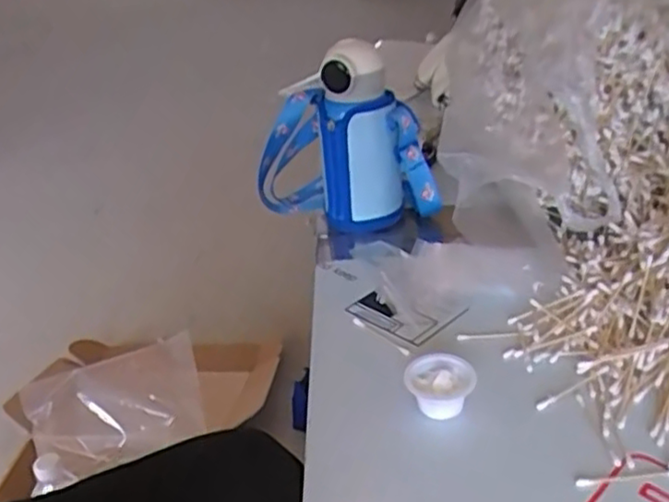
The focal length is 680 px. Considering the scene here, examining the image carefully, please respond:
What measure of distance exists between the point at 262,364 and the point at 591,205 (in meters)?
0.72

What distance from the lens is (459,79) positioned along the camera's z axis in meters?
0.85

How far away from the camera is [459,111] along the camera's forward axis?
2.518 ft

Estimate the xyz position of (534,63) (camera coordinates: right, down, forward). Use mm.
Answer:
(213, -200, 726)

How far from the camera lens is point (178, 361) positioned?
1.16 metres

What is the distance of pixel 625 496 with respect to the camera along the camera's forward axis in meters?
0.46

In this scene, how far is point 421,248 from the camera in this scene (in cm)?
73.1

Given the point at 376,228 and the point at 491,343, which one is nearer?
the point at 491,343

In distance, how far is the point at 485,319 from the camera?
630mm

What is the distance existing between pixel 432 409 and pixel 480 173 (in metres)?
0.27

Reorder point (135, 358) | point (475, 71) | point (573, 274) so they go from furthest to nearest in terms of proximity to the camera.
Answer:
1. point (135, 358)
2. point (475, 71)
3. point (573, 274)

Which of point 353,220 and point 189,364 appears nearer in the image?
point 353,220

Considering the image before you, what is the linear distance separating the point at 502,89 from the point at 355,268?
0.899ft

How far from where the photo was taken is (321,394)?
0.57m

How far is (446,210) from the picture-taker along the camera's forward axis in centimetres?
82.6

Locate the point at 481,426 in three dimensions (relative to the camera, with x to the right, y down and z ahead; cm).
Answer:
(11.2, 13.4, 52.2)

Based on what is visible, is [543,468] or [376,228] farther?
[376,228]

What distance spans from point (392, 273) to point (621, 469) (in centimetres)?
29.4

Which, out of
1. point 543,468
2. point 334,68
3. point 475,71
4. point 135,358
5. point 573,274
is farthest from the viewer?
point 135,358

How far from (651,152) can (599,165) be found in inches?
1.95

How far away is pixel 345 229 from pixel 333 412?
301 millimetres

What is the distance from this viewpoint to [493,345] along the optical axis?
1.948ft

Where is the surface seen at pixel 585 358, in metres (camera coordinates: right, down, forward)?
(0.207, 0.089, 0.565)
